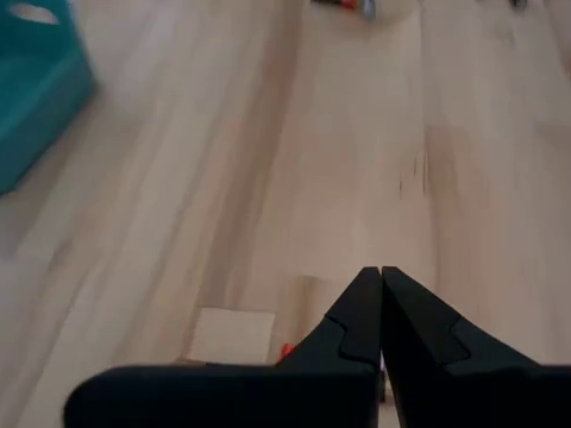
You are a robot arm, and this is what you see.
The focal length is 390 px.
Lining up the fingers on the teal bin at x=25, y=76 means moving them 260 mm to the left and 57 mm up.
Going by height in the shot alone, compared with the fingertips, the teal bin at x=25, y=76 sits higher.
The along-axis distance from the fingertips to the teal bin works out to 223 mm.
